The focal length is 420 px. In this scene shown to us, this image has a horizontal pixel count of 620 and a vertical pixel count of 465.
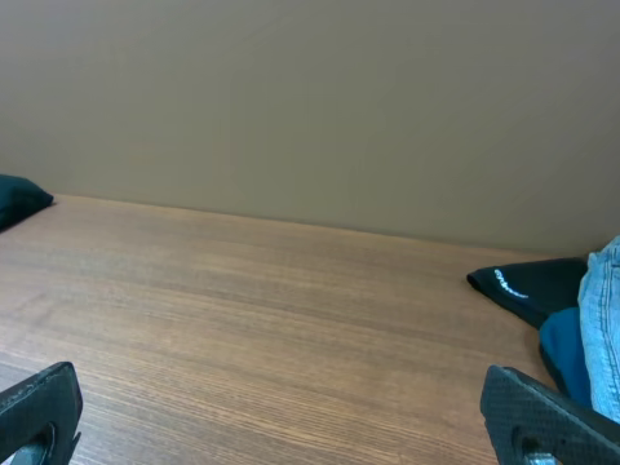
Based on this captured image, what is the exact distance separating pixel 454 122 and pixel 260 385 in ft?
1.332

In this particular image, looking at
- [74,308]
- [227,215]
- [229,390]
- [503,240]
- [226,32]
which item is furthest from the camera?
[227,215]

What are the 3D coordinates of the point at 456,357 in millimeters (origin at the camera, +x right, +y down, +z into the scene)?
(135, 115, 392)

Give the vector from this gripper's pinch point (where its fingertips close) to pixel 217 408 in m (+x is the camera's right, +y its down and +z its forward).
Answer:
(-0.068, 0.104, 0.232)

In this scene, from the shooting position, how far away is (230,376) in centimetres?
35.7

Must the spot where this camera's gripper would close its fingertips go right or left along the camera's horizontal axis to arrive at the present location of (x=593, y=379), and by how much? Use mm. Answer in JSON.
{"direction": "right", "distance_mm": 217}

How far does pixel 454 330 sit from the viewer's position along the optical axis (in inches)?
16.86

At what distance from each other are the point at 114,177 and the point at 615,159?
0.739 m

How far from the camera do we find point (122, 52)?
610mm

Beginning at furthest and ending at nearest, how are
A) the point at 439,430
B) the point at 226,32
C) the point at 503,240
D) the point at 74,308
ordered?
the point at 503,240 > the point at 226,32 > the point at 74,308 > the point at 439,430

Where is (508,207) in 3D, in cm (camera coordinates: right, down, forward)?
(26.9, -3.4, 58.0)

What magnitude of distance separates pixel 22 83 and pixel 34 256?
335mm

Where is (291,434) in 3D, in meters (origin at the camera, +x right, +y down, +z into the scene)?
(-0.014, 0.149, 0.308)

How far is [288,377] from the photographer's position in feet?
1.183

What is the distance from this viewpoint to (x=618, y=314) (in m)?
0.409

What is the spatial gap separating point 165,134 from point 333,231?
0.306m

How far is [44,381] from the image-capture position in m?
0.078

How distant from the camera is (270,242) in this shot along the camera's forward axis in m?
0.595

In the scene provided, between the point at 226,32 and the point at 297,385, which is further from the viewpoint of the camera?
the point at 226,32

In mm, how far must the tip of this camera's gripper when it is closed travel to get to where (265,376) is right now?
283

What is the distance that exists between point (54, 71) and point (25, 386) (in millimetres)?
737

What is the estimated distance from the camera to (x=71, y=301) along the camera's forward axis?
44.7 cm

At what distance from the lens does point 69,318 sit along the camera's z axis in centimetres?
42.1

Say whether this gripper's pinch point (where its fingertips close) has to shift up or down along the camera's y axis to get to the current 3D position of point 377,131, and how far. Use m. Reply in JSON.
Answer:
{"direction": "up", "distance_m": 0.173}

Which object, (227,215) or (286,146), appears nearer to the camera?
(286,146)

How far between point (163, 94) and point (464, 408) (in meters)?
0.569

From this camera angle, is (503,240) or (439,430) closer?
(439,430)
